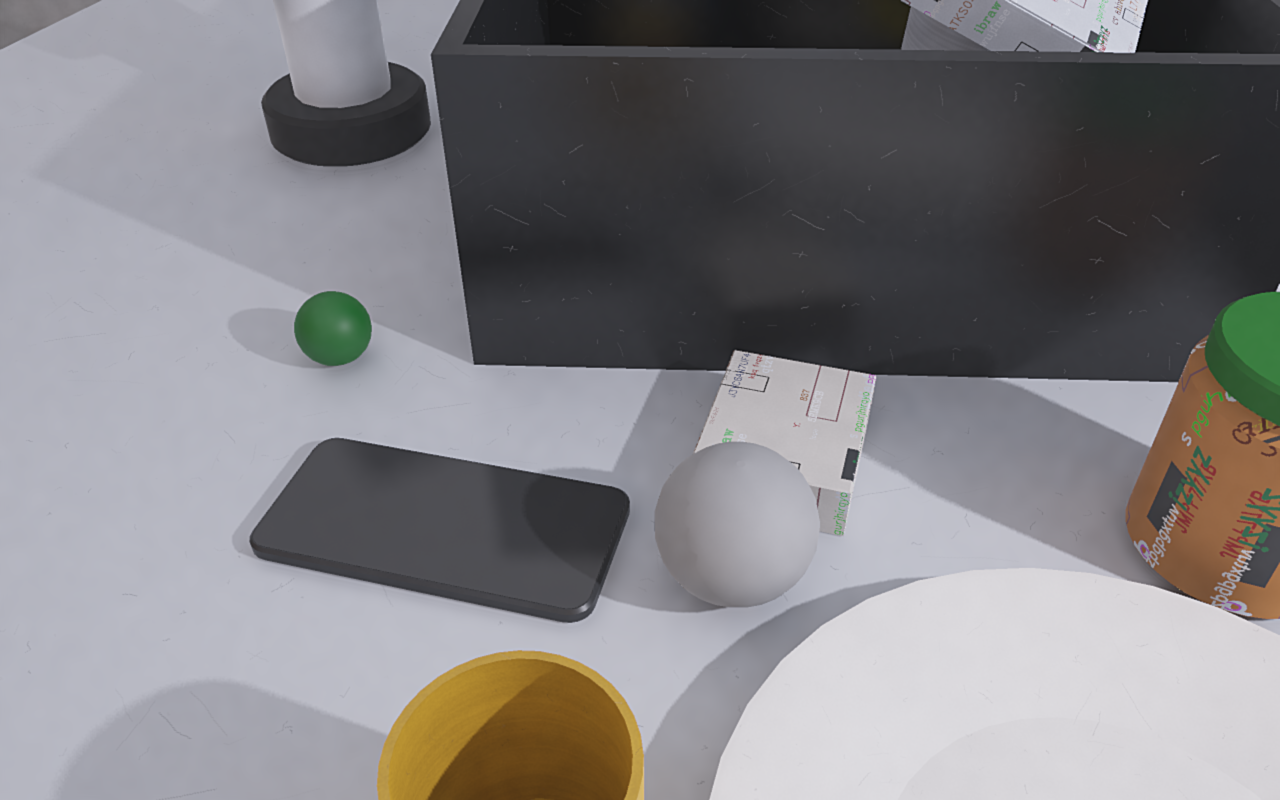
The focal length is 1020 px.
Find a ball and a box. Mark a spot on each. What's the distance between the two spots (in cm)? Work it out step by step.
Ball: at (332, 328), depth: about 52.5 cm
Box: at (797, 422), depth: about 47.1 cm
Offset in the image plane: about 23.5 cm
Depth offset = 52.5 - 47.1 = 5.4 cm
Distance = sqrt(offset in the image plane^2 + depth offset^2) = sqrt(23.5^2 + 5.4^2) = 24.1 cm
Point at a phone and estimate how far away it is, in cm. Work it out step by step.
Position in the image: (447, 528)
Edge pixels: (282, 490), (612, 559)
Apparent size = sqrt((612 - 282)^2 + (559 - 490)^2) = 337 px
Real size: about 15.7 cm
Depth = focal length * real size / apparent size = 1020 * 15.7 / 337 = 47.5 cm
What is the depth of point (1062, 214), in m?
0.48
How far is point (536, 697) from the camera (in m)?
0.32
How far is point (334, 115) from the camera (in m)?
0.71
